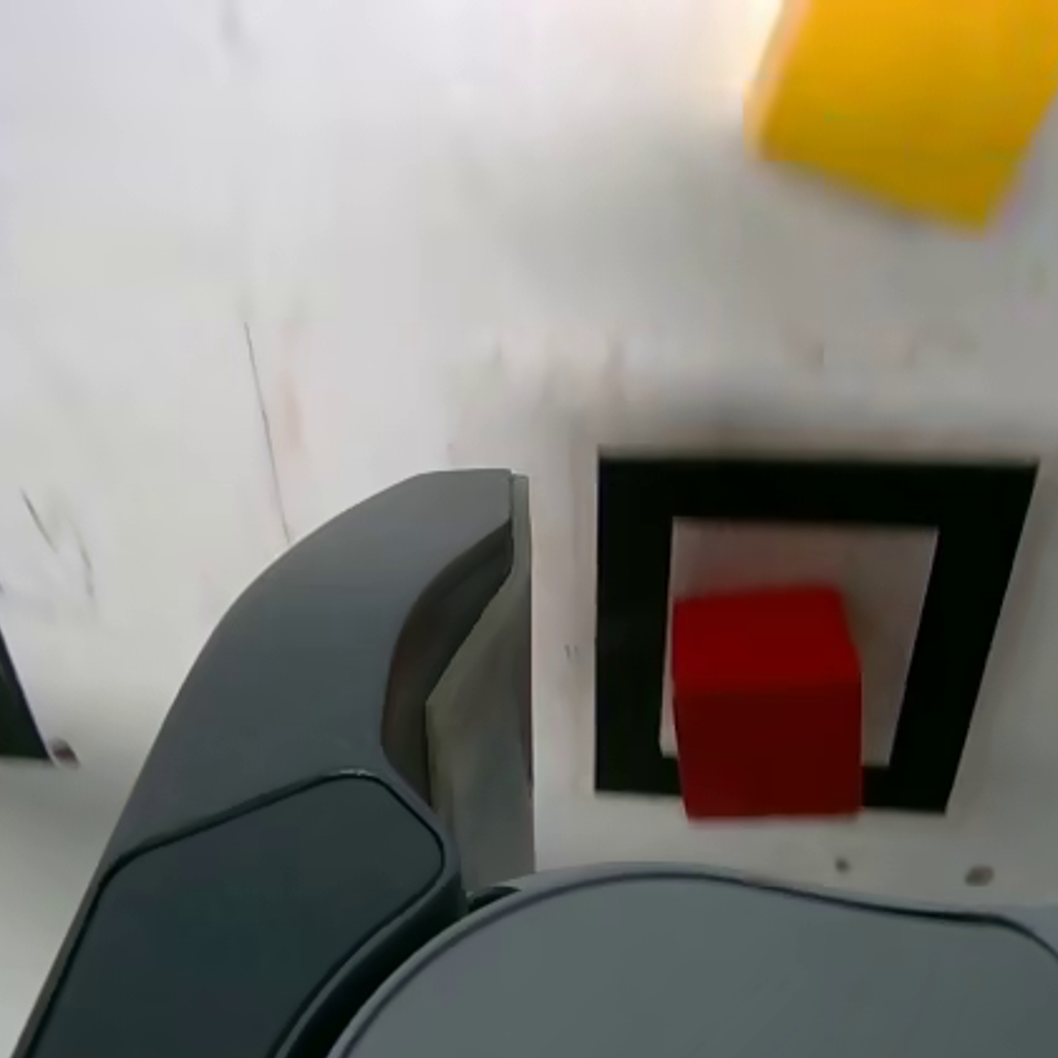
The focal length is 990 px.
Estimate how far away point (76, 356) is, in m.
0.228
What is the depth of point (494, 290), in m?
0.207
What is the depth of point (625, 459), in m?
0.223
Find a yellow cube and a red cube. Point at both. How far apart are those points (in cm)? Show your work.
Yellow cube: pixel (923, 89), depth ~ 14.9 cm
Red cube: pixel (769, 701), depth ~ 21.0 cm
Offset in the image plane ~ 10.0 cm
Depth offset = 21.0 - 14.9 = 6.1 cm
Distance = sqrt(offset in the image plane**2 + depth offset**2) = sqrt(10.0**2 + 6.1**2) = 11.7 cm
